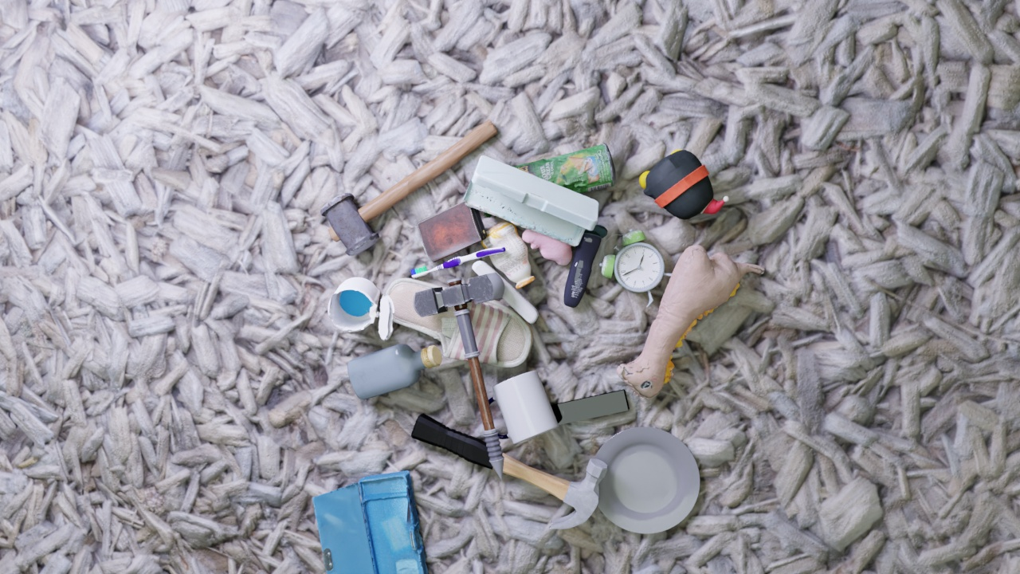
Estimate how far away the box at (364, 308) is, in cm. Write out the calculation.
Opposite edges: (328, 308), (393, 308)
Physical span across the view ~ 10.6 cm
Apparent span = 393 - 328 = 65 px
Focal length ~ 730 px
Distance from the camera = focal length * physical span / apparent span = 730 * 10.6 / 65 = 119.0 cm
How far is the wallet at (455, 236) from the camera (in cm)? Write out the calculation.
Opposite edges: (423, 244), (481, 217)
Physical span across the view ~ 10.3 cm
Apparent span = sqrt((481 - 423)**2 + (244 - 217)**2) = 64 px
Distance from the camera = focal length * physical span / apparent span = 730 * 10.3 / 64 = 117.5 cm
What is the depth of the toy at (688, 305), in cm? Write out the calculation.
Opposite edges: (728, 256), (621, 377)
Physical span across the view ~ 25.8 cm
Apparent span = sqrt((728 - 621)**2 + (377 - 256)**2) = 162 px
Distance from the camera = focal length * physical span / apparent span = 730 * 25.8 / 162 = 116.3 cm
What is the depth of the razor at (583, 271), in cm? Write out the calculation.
Opposite edges: (598, 224), (568, 306)
Physical span across the view ~ 14.2 cm
Apparent span = sqrt((598 - 568)**2 + (306 - 224)**2) = 87 px
Distance from the camera = focal length * physical span / apparent span = 730 * 14.2 / 87 = 119.1 cm
